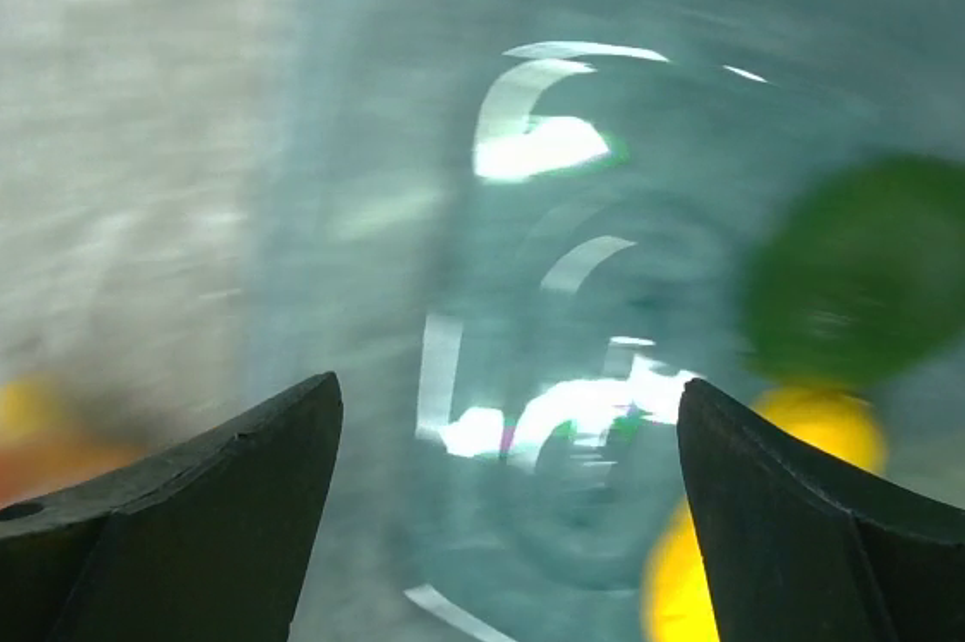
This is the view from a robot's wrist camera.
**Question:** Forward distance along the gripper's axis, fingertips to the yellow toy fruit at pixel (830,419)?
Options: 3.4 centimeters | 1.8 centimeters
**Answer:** 3.4 centimeters

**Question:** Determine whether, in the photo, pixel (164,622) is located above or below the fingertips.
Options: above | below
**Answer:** below

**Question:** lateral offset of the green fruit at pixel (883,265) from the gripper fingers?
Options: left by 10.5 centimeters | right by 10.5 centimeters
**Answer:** right by 10.5 centimeters

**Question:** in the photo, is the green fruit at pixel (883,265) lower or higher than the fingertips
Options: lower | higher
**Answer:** higher

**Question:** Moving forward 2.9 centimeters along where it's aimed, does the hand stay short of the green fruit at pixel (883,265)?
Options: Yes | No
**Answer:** Yes

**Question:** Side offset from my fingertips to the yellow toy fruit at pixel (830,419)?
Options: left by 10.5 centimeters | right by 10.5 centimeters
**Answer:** right by 10.5 centimeters

